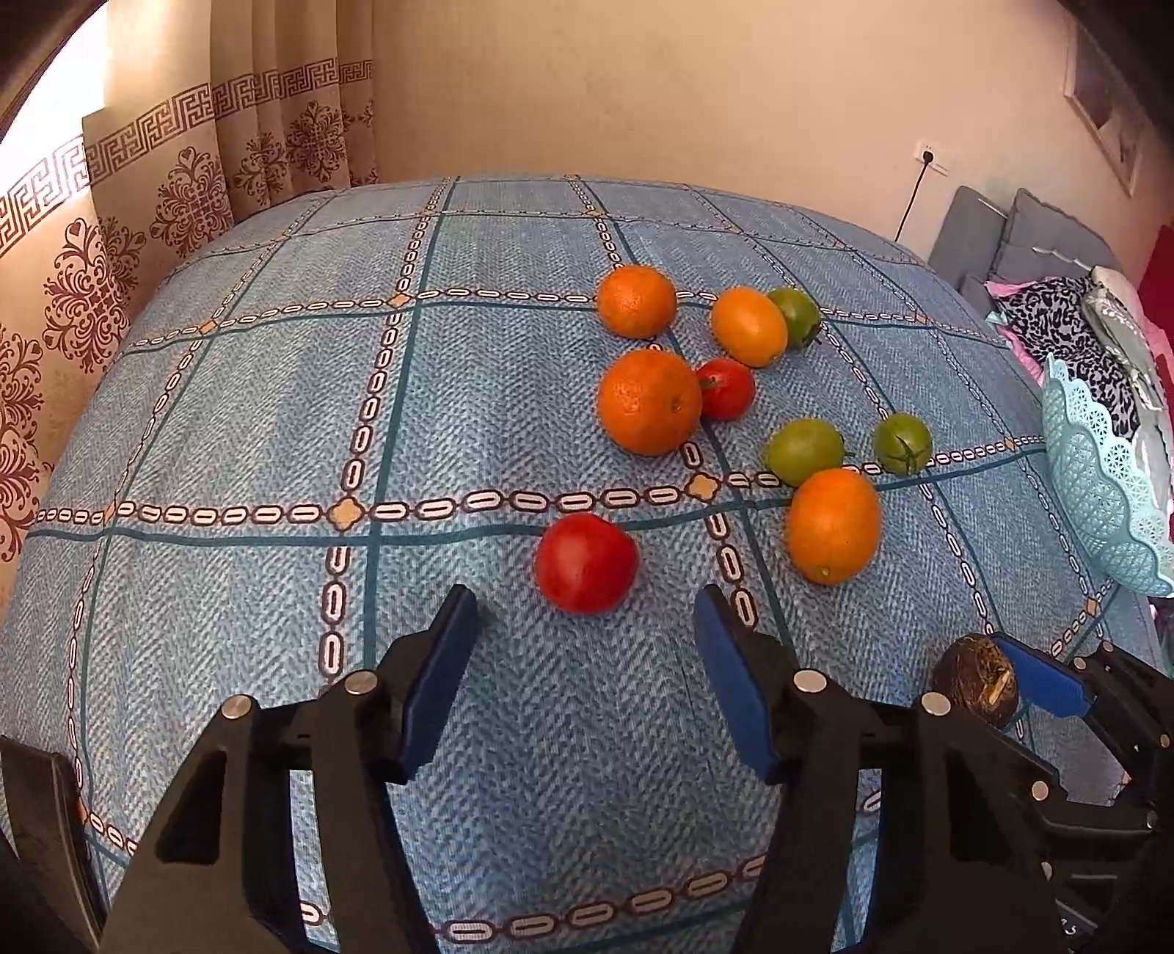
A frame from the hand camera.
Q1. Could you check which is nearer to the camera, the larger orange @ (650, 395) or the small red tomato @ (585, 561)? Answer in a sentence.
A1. Weighing the larger orange @ (650, 395) against the small red tomato @ (585, 561) for camera distance, the nearer is the small red tomato.

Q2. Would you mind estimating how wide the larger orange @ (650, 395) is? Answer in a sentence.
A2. Side to side, the width of the larger orange @ (650, 395) is about 3.7 cm.

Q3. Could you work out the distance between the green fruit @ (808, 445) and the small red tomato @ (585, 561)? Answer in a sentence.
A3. The straight-line distance between the green fruit @ (808, 445) and the small red tomato @ (585, 561) is 9.6 cm.

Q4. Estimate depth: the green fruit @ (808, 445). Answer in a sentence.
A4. Seen from the camera, the green fruit @ (808, 445) lies at a depth of 15.2 cm.

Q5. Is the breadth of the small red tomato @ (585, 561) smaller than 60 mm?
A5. yes

